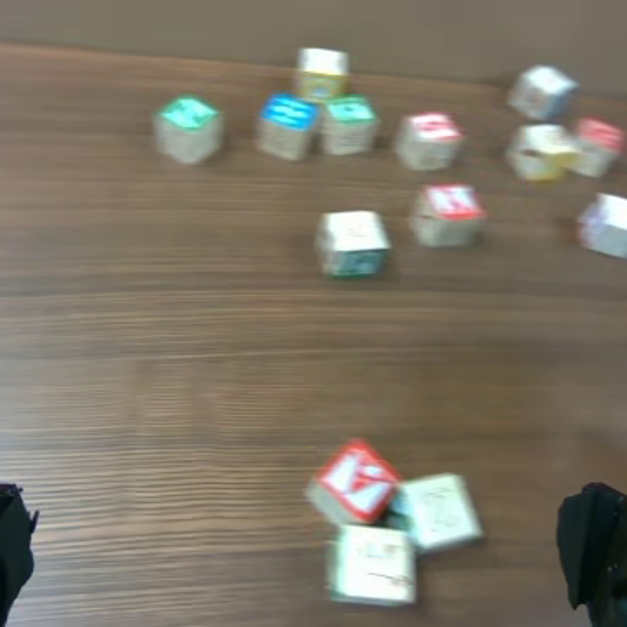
gripper aperture needed for the red-faced cube at (350, 490) (cm)? 3.9 centimetres wide.
Planning a pinch grasp on the cream cube at (544, 87): how wide is it (cm)? The cream cube at (544, 87): about 4.8 centimetres.
How far back from the lens is the cream cube at (544, 87) (cm)? Roughly 47.0 centimetres from the viewpoint.
Range to the red-faced cube at (350, 490) (cm)? The red-faced cube at (350, 490) sits about 26.5 centimetres away.
